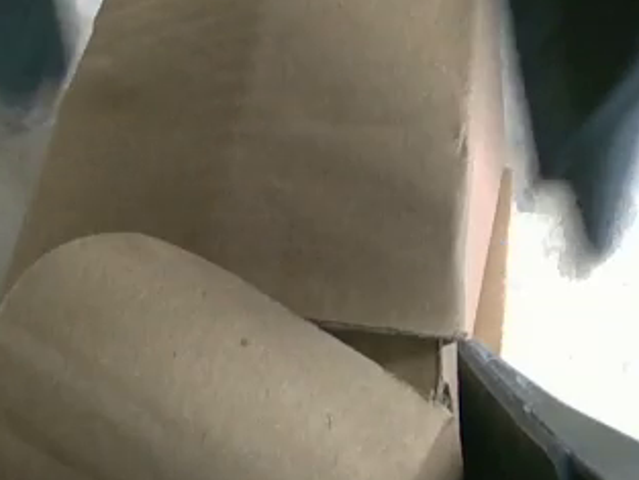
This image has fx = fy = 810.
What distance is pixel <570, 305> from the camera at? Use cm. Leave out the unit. 40
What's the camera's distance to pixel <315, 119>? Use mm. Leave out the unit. 104
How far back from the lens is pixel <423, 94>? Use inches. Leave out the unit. 4
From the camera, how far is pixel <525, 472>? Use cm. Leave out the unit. 10
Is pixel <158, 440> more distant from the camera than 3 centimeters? Yes
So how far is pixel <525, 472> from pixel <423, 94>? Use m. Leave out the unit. 0.05
